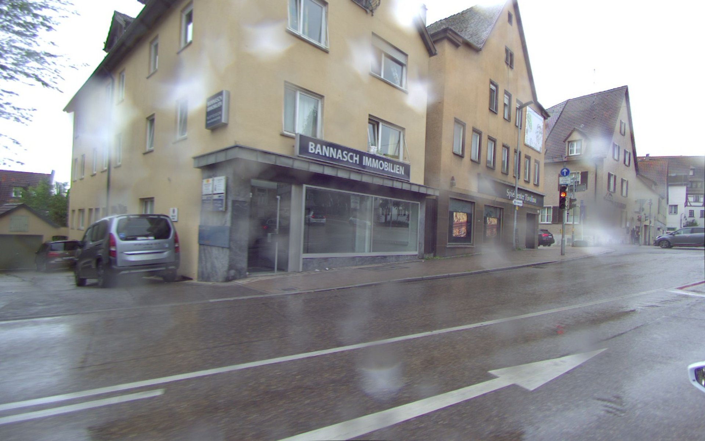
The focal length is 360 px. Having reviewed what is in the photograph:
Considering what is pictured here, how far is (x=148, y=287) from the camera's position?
9.39 metres

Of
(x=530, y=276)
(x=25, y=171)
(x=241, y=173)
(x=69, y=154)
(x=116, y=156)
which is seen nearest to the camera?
(x=241, y=173)

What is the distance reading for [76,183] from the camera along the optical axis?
2279 centimetres

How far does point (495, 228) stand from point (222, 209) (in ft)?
55.0

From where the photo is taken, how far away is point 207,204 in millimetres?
9365

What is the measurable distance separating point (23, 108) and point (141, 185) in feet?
12.7

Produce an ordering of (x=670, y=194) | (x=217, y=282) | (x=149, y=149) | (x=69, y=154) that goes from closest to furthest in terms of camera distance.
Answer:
(x=217, y=282) < (x=149, y=149) < (x=69, y=154) < (x=670, y=194)

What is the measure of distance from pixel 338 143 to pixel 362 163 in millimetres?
1229

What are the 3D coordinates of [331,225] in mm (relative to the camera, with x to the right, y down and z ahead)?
(-920, 87, 13907)

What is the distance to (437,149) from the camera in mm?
15864

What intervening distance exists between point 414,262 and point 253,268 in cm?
532

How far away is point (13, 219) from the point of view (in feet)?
75.0

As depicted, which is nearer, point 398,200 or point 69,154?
point 398,200

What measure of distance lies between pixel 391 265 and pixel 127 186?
11.4 m

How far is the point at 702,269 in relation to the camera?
37.4ft

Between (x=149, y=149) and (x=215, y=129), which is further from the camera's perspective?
(x=149, y=149)

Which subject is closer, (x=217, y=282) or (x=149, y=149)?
(x=217, y=282)

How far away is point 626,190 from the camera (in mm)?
39618

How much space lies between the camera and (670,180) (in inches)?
2294

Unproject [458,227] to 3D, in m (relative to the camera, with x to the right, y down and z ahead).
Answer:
(5.03, 0.22, 17.64)

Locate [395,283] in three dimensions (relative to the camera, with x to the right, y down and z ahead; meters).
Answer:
(1.00, 1.43, 8.96)

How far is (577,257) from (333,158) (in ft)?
36.7

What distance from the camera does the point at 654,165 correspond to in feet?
180
